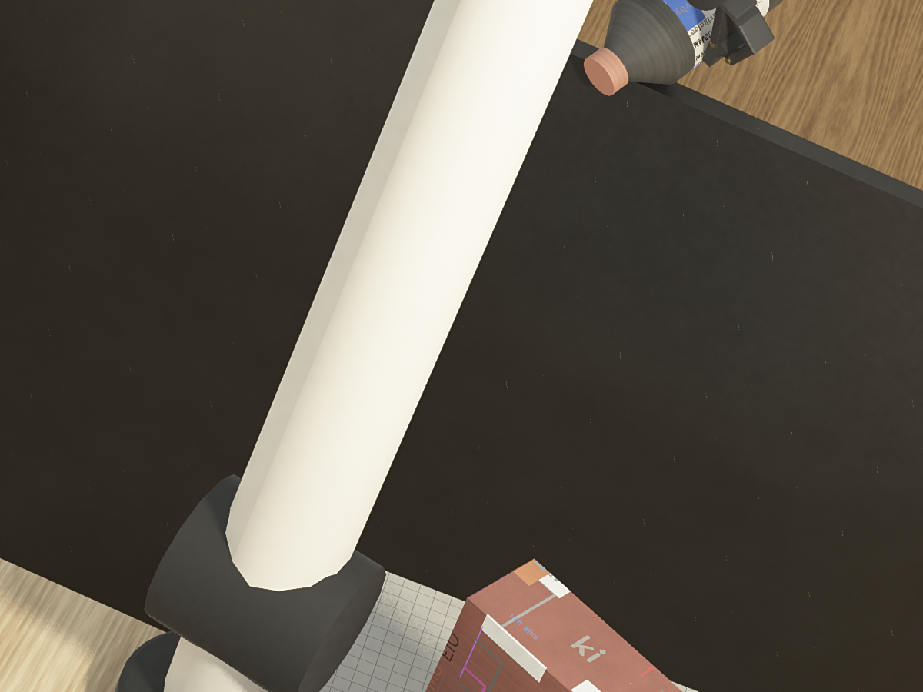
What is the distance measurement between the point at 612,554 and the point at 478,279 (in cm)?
25.5

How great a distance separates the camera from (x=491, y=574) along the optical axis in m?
2.560

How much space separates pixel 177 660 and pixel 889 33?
245.9cm

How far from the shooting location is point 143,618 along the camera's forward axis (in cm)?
269.1

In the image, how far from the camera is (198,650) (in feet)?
6.819

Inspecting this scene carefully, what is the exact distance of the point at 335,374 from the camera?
6.340ft

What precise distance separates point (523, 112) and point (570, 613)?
0.358m

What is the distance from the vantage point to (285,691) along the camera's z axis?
204.2 centimetres

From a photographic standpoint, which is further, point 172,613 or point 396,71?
point 396,71

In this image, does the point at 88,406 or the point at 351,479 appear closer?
the point at 351,479

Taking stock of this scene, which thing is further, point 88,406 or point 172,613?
point 88,406

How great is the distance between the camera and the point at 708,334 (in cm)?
237.4

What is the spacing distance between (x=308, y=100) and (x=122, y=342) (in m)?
0.287

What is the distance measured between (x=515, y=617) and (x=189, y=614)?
20.1 centimetres

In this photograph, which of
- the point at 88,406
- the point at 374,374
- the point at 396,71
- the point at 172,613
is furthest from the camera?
the point at 88,406

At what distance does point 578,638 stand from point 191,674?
0.825ft

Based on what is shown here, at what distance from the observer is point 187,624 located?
6.732 feet

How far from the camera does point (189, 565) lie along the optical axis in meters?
2.036

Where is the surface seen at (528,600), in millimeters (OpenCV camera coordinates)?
(41, 155, 2031)

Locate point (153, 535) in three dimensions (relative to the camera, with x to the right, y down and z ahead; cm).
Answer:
(-24.3, 15.0, 263.5)

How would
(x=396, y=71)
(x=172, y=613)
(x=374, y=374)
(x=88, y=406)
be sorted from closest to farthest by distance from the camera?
(x=374, y=374), (x=172, y=613), (x=396, y=71), (x=88, y=406)

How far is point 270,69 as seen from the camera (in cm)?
234.9

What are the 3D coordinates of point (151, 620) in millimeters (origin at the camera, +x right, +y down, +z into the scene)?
(-250, 222, 2690)
